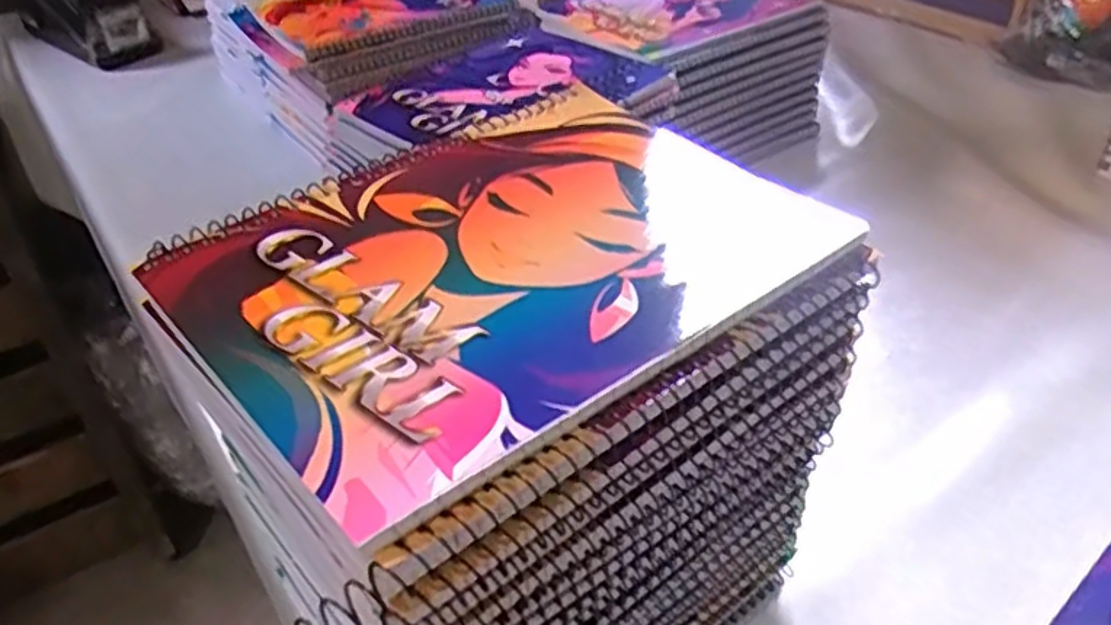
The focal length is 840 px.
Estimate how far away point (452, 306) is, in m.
0.28
